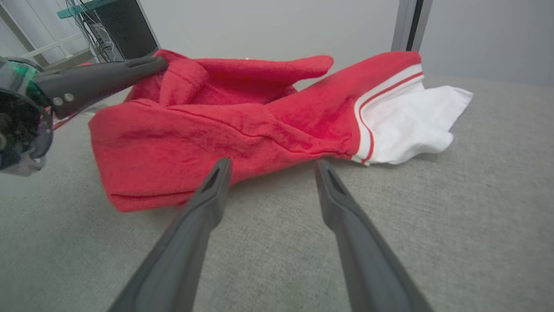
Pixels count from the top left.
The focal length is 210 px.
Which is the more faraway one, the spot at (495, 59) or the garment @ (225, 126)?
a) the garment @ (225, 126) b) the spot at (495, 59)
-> b)
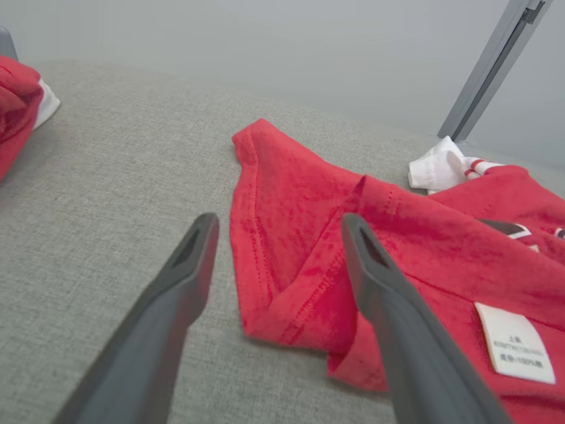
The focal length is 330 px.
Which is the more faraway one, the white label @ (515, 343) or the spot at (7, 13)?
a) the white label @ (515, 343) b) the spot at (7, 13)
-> b)
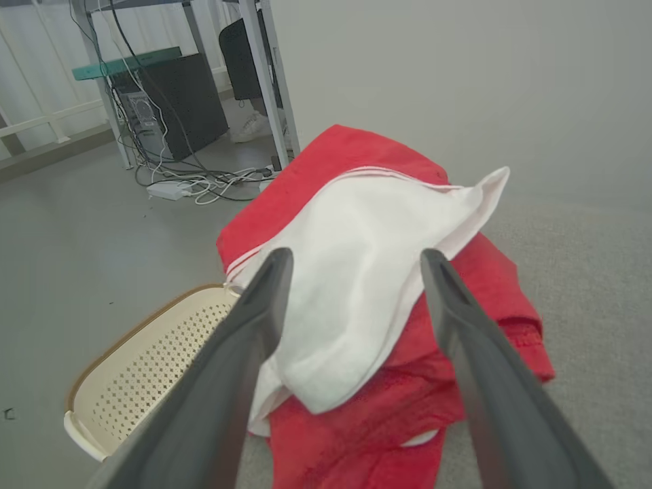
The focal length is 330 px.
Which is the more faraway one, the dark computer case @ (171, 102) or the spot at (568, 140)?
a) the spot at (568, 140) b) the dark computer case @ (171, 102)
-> b)
